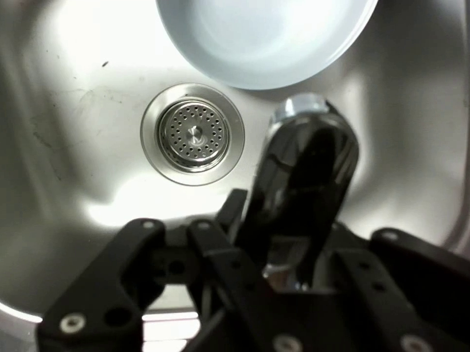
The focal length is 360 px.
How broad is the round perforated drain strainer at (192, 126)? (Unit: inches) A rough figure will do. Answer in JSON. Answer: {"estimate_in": 3}
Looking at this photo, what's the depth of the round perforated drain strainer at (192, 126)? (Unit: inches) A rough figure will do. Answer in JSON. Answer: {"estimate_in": 16}
